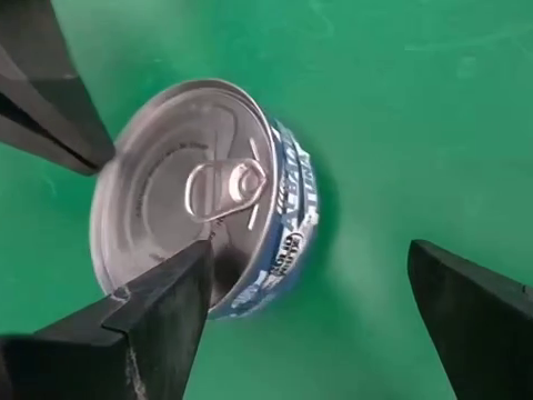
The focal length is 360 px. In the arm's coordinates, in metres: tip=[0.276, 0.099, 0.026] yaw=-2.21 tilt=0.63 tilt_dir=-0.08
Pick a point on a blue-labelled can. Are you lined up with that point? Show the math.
Blue-labelled can: pixel (205, 178)
Going straight down, the gripper lands at: (343, 258)
Offset right in the image ≈ -0.042 m
Offset up in the image ≈ 0.028 m
Image right, in the arm's axes = (cos(yaw), sin(yaw)) = (cos(-2.21), sin(-2.21)) = (-0.597, -0.803)
Image up, in the arm's axes = (-sin(yaw), cos(yaw)) = (0.803, -0.597)
Move = offset right × image right + offset up × image up = -0.042 × (-0.597, -0.803) + 0.028 × (0.803, -0.597) = (0.048, 0.017) m
New position = tip + move = (0.276, 0.099) + (0.048, 0.017) = (0.324, 0.116) m
Length of the move = √(0.048² + 0.017²) = 0.051 m
Lined up (within 0.02 m)? 0.051 ≥ 0.02, so no
